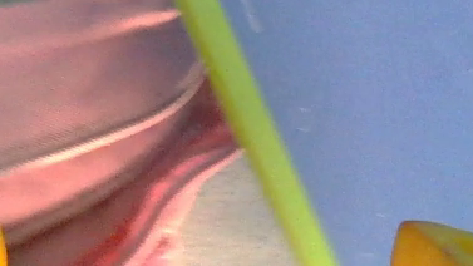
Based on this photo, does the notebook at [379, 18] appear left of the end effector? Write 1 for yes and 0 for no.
0
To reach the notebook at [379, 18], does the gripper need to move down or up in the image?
up
